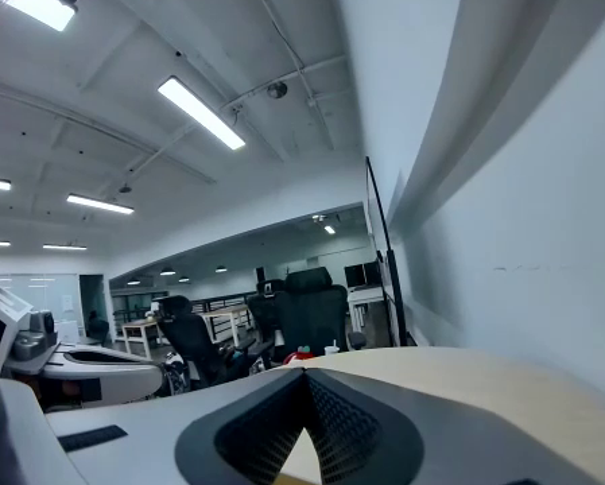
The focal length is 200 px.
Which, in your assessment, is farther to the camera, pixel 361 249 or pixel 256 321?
pixel 361 249

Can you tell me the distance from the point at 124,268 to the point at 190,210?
113.99 inches

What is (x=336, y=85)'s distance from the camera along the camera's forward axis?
202.6cm

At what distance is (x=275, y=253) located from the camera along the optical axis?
5.067m

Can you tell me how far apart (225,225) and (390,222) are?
9.872 ft

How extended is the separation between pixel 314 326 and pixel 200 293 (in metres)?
4.677

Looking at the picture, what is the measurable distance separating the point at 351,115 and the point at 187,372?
3.415 meters

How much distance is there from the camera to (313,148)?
348.2 cm

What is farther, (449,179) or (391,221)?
(391,221)

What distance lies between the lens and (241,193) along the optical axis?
12.427 ft

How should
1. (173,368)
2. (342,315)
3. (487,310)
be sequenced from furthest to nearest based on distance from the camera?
1. (173,368)
2. (342,315)
3. (487,310)

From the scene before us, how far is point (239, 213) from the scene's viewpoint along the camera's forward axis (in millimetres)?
3745

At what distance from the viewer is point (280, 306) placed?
1.423 m

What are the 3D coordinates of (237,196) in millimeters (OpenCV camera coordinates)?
(-1240, -905, 3805)

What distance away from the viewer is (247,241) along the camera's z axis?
16.721 feet

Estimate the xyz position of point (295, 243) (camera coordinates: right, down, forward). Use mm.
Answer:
(-172, 15, 5118)

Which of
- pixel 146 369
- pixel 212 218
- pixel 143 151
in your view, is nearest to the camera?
pixel 146 369

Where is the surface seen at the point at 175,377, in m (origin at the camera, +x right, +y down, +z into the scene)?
(-1.302, 1.334, 1.595)

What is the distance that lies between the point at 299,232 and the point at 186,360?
4.126 metres

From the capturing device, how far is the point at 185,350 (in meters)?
1.247

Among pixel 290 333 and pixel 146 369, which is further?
pixel 290 333

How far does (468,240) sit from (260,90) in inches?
88.91

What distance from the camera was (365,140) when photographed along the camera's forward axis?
2.271 m
